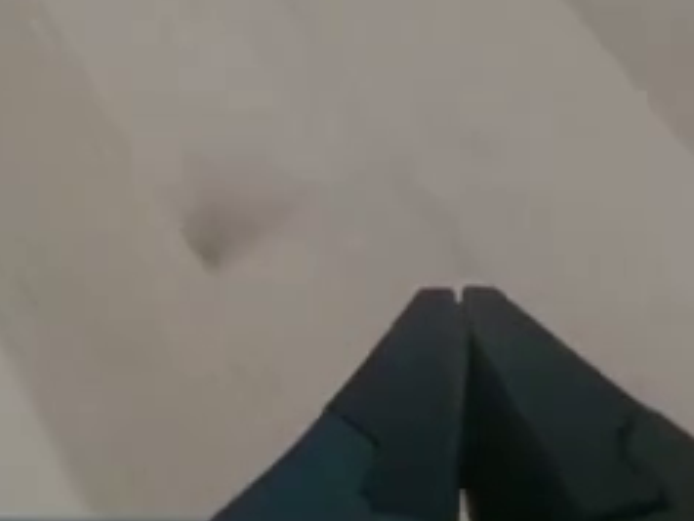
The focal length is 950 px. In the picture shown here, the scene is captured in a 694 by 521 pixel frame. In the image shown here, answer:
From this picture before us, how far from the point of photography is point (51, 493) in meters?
0.20

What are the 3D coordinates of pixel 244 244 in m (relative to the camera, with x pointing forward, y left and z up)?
(0.200, 0.021, 0.004)

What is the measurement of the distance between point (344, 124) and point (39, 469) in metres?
0.10

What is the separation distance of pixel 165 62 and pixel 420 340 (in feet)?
0.45

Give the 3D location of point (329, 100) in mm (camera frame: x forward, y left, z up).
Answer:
(202, 4, 34)

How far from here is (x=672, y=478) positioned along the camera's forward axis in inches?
2.60

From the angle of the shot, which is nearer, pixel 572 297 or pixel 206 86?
pixel 572 297

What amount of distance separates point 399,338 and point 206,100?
12.8cm

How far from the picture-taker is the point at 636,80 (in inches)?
7.48

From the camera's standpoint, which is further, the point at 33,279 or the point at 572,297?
the point at 33,279

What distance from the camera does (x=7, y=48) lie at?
0.22 meters

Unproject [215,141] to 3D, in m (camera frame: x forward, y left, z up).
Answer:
(0.205, 0.028, 0.026)

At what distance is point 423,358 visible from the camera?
86mm

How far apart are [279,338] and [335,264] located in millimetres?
19

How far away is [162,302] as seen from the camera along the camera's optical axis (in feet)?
0.66

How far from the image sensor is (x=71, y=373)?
0.20 meters

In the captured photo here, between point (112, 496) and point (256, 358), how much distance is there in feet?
0.13

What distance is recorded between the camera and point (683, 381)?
0.18m

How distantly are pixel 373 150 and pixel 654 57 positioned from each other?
6.0cm

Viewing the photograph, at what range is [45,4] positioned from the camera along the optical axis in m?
0.22
